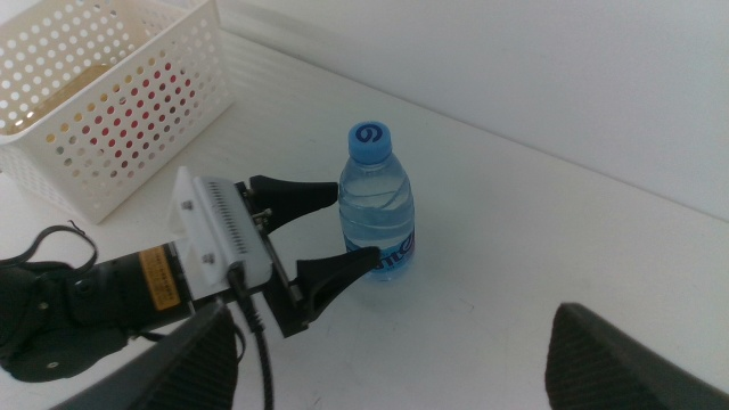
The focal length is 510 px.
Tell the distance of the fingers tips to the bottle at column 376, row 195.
About 27.8 centimeters straight-line.
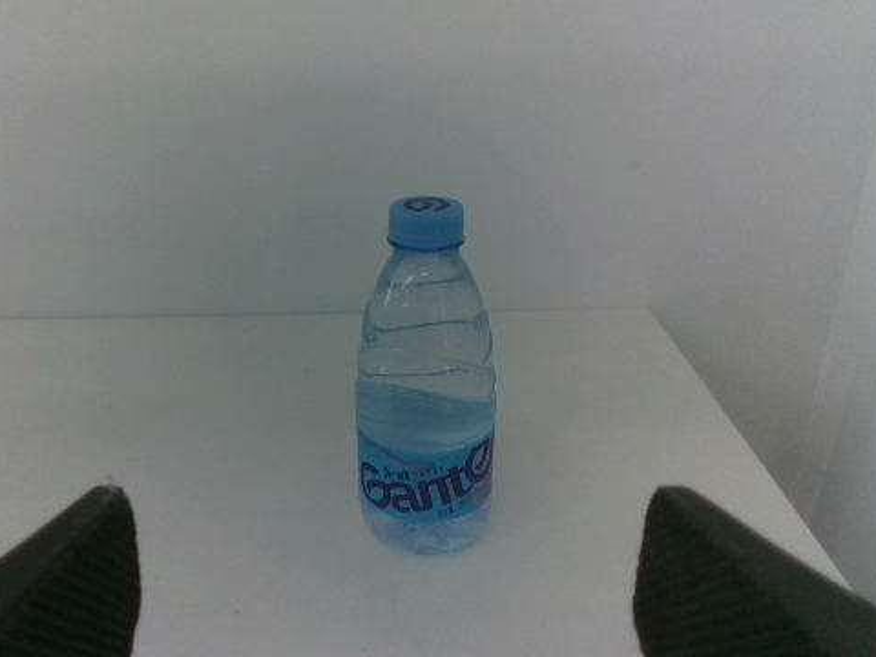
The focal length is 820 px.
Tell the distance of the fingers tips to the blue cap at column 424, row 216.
About 23.3 centimeters straight-line.
